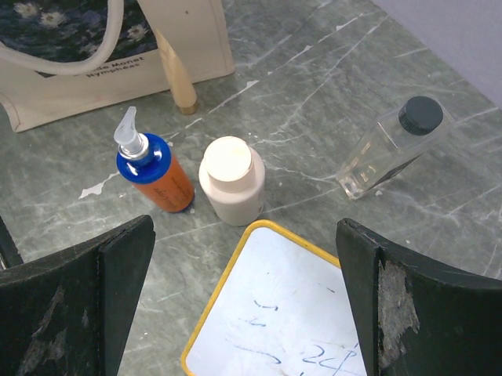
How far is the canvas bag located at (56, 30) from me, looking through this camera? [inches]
13.7
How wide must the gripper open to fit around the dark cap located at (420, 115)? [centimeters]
3.8
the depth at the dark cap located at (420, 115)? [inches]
11.0
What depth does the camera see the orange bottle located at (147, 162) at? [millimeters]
302
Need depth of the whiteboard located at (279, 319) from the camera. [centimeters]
30.0
